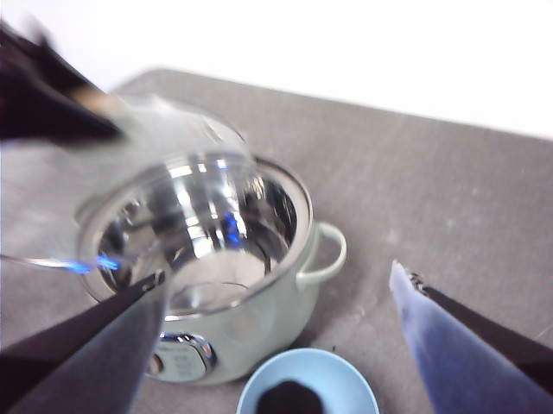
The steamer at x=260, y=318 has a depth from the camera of 34.6 cm.
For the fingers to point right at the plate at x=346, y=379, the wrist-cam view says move down.
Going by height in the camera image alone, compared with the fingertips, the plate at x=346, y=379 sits lower.
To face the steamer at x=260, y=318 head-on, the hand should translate 2.0 cm left and 14.6 cm down.
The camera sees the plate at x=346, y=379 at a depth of 36.3 cm.
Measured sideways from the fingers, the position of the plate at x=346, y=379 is 5.9 cm right.
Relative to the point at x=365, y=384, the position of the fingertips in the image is higher.
